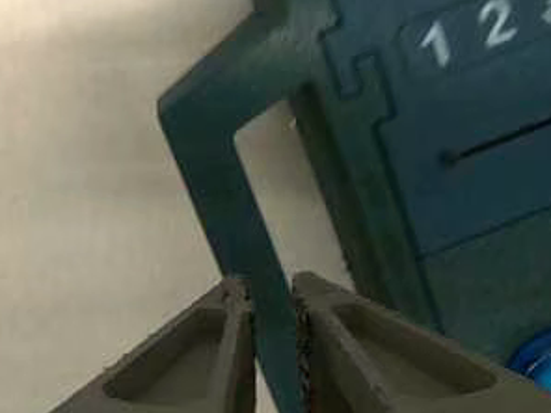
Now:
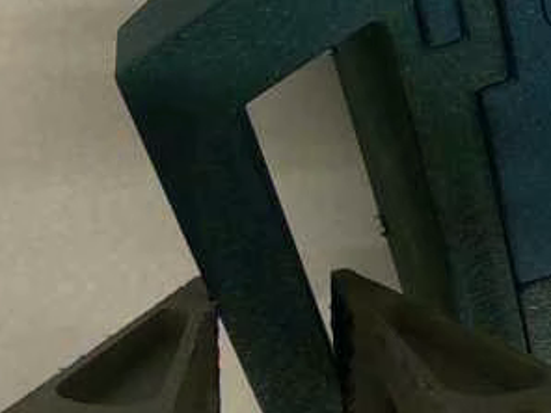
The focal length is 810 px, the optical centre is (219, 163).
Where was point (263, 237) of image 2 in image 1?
[245, 215]
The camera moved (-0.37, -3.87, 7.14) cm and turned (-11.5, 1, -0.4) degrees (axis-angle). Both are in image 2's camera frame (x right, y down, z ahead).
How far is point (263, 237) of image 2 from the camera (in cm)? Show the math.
Same point in image 1: (245, 215)
Lens distortion: small
Without the rotation = (245, 215) rotated by (11.5, -1, 0.4) degrees = (231, 52)
Disparity in y = 52 - 237 = -185 px
Pixels from centre = 52 - 163 = -111 px
Depth = (focal length * move down - pixels from centre * move ahead) / disparity = (810 * (-3.87) - (-111) * 7.14) / (-185) = (-3134.7 - (-792.54)) / (-185) = -2342.16 / (-185) = 12.7 cm
